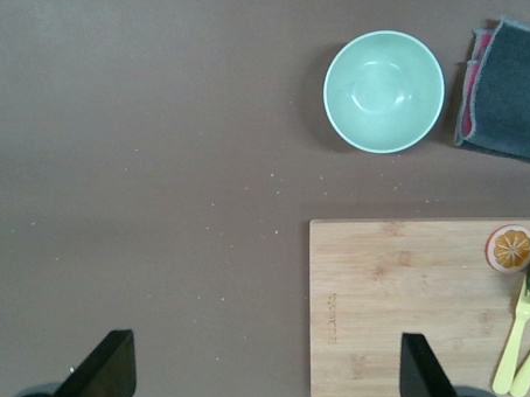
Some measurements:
Operator: Which direction, left or right, aligns the end effector with the cutting board at (385,277)?
Robot: Right.
Operator: Estimate the distance between the camera and the cutting board at (385,277). Roughly is fine.
Robot: Roughly 21 in.
